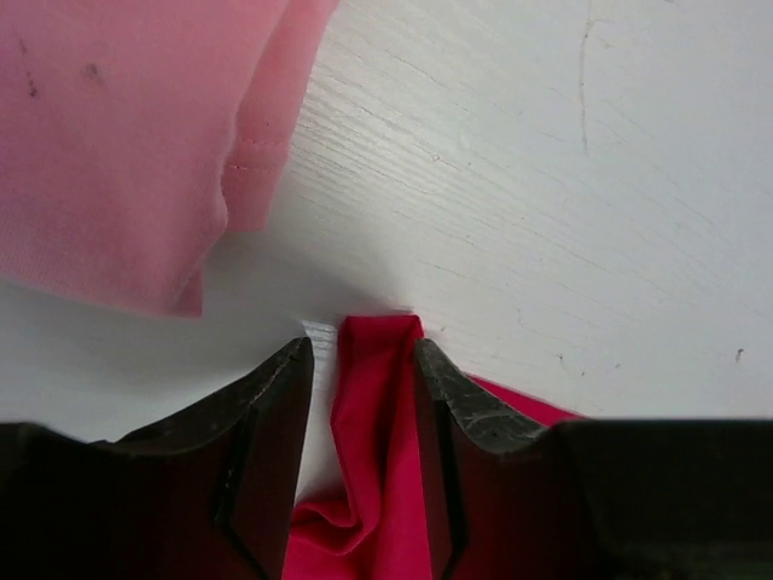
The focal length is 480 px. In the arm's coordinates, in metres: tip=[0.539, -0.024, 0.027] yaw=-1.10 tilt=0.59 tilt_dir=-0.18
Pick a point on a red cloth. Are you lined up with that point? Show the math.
Red cloth: at (366, 534)
Spot straight below the gripper: (356, 341)
Error right in the image: about -0.001 m
Error up in the image: about -0.080 m
Image right, in the arm's axes = (cos(yaw), sin(yaw)) = (cos(-1.10), sin(-1.10)) = (0.454, -0.891)
Image up, in the arm's axes = (-sin(yaw), cos(yaw)) = (0.891, 0.454)
Move = error right * image right + error up * image up = -0.001 * (0.454, -0.891) + (-0.080) * (0.891, 0.454) = (-0.072, -0.035) m
Target = tip + move = (0.539, -0.024) + (-0.072, -0.035) = (0.467, -0.059) m
Distance to move = sqrt((-0.072)^2 + (-0.035)^2) = 0.080 m
Lined up (within 0.02 m)? 0.080 >= 0.02, so no
